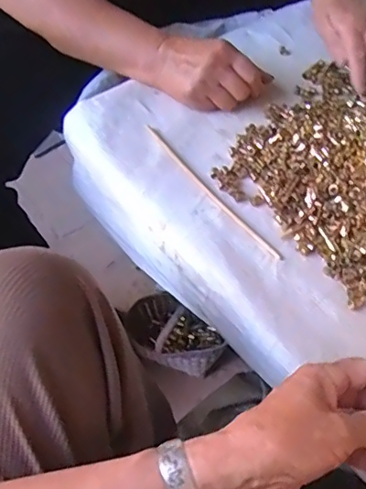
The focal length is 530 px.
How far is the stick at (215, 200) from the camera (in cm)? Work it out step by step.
Endpoints: (147, 128), (280, 260)
Physical span ~ 19.3 cm
Apparent span = sqrt((280 - 147)**2 + (260 - 128)**2) = 187 px
Distance = focal length * physical span / apparent span = 530 * 19.3 / 187 = 54.7 cm
